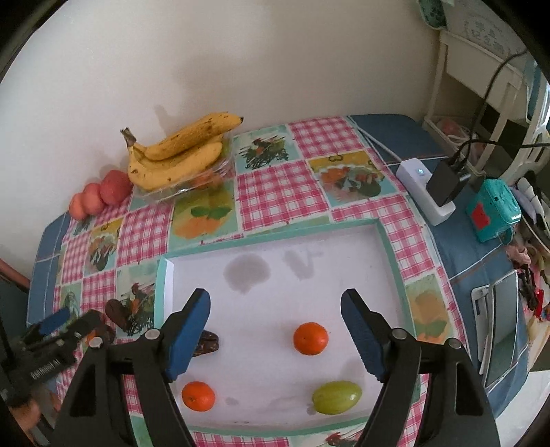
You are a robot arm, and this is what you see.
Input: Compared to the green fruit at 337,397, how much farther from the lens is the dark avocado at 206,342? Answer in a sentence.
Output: The extra depth of the dark avocado at 206,342 over the green fruit at 337,397 is 55mm.
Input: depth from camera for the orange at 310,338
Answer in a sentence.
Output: The z-distance from the camera to the orange at 310,338 is 188mm.
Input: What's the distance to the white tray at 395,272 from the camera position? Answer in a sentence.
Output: Seen from the camera, the white tray at 395,272 lies at a depth of 211mm.
